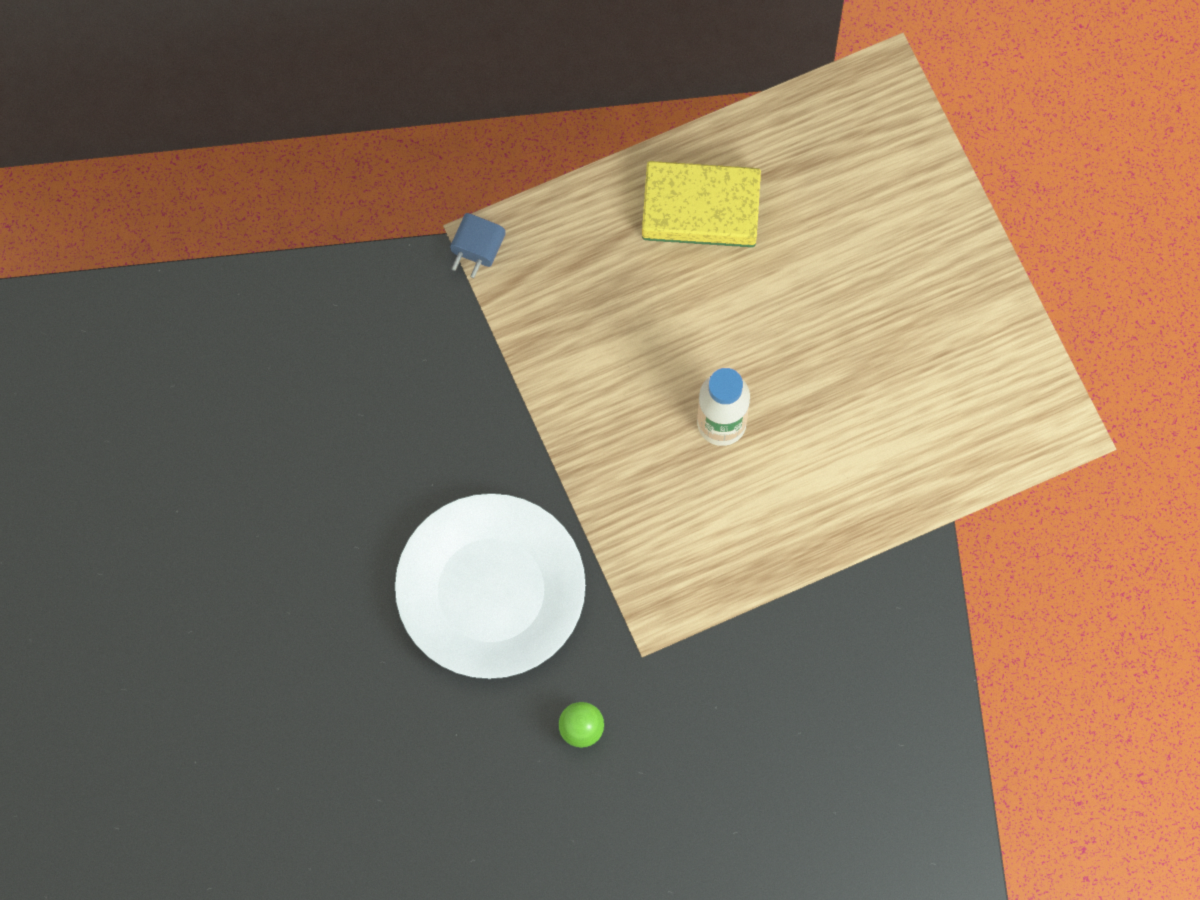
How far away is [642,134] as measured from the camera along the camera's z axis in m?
3.755

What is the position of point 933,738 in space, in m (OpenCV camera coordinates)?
(0.295, 0.255, 2.948)

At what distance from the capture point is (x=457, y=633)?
2.972m

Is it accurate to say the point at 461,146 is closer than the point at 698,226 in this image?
No

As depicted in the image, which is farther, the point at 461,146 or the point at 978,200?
the point at 461,146

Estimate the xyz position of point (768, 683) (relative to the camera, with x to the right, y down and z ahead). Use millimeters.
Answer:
(150, 208, 2963)

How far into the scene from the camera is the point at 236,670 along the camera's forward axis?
296.9 centimetres

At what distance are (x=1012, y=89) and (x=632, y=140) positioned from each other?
0.434 m

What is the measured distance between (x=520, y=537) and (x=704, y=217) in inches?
13.44

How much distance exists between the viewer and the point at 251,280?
3072 mm

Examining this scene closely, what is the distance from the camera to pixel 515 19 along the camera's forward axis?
3506 mm

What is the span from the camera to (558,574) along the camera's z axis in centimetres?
298.1

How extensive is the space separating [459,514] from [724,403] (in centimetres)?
26.4

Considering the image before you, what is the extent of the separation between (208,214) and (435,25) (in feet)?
1.301

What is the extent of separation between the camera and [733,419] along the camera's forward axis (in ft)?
9.676

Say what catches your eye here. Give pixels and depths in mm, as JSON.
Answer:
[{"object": "charger", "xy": [477, 241], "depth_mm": 3052}, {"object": "plate", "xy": [490, 586], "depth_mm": 2985}]

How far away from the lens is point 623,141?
3753mm
